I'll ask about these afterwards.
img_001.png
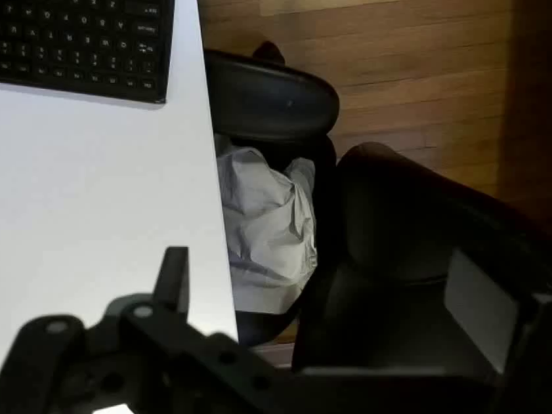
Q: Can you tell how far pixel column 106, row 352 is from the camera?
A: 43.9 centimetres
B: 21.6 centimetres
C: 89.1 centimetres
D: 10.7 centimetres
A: D: 10.7 centimetres
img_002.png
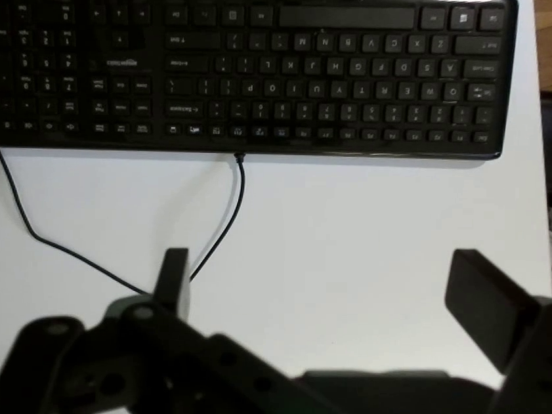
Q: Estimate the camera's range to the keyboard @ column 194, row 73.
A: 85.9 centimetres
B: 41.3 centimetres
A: B: 41.3 centimetres
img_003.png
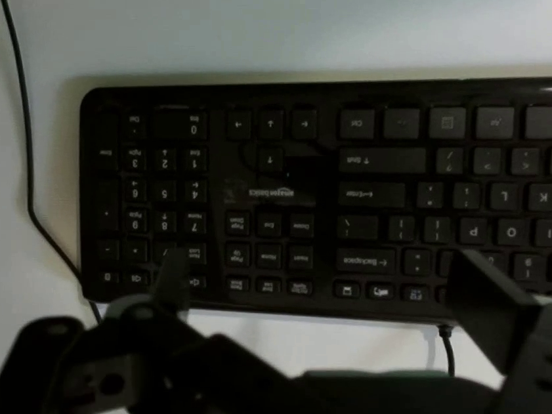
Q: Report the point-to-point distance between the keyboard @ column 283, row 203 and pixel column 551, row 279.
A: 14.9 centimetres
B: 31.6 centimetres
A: A: 14.9 centimetres
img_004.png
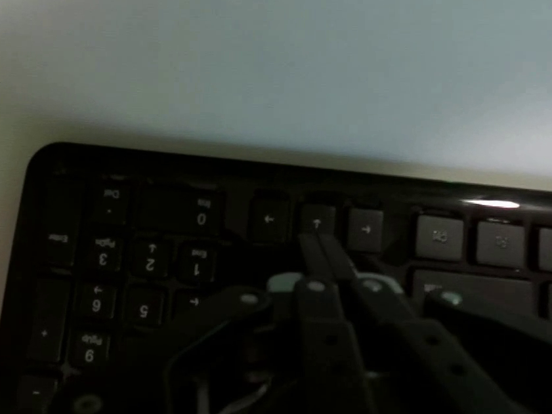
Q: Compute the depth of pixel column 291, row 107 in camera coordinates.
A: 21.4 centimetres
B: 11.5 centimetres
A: A: 21.4 centimetres
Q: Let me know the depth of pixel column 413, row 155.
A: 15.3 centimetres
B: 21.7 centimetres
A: B: 21.7 centimetres
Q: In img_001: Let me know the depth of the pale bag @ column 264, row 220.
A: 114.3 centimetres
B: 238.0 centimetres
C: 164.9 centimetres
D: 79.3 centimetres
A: D: 79.3 centimetres
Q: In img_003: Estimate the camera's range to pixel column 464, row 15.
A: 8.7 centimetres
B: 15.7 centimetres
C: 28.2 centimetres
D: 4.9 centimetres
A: C: 28.2 centimetres
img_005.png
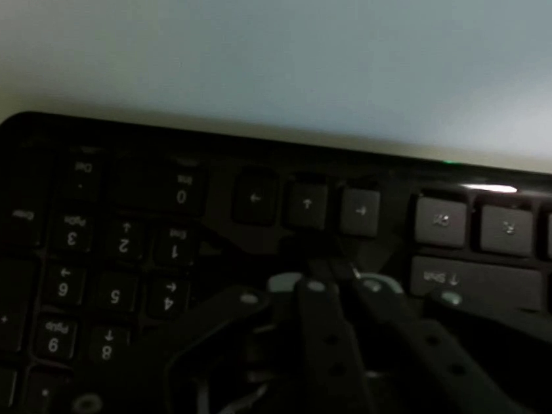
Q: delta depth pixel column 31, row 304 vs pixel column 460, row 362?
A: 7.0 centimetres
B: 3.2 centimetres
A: A: 7.0 centimetres
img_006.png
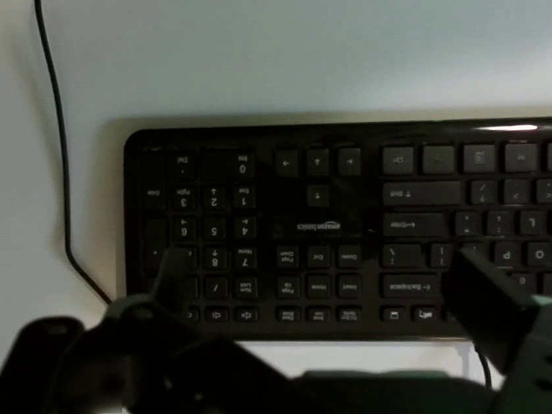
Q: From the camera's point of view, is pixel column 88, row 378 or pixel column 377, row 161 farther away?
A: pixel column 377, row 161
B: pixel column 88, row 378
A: A: pixel column 377, row 161
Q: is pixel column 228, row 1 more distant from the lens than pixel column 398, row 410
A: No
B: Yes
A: B: Yes
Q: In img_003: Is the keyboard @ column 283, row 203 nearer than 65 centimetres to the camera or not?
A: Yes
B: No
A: A: Yes
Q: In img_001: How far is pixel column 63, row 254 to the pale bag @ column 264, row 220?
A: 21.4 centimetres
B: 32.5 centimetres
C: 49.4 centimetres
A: B: 32.5 centimetres
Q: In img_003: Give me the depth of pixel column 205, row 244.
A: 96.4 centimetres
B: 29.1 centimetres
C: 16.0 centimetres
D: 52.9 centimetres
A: B: 29.1 centimetres
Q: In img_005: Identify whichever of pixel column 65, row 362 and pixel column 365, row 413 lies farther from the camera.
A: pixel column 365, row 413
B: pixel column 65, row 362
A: B: pixel column 65, row 362
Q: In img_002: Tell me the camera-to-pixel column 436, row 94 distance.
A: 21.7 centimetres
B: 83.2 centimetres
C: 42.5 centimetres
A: C: 42.5 centimetres
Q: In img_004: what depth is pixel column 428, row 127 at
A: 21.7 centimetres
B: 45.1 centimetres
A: A: 21.7 centimetres
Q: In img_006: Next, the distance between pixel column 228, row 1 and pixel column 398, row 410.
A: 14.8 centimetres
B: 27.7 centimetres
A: B: 27.7 centimetres
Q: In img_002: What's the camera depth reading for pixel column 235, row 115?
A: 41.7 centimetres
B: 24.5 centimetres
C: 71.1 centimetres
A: A: 41.7 centimetres
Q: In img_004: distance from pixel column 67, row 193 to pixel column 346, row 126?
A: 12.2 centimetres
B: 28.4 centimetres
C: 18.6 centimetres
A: A: 12.2 centimetres
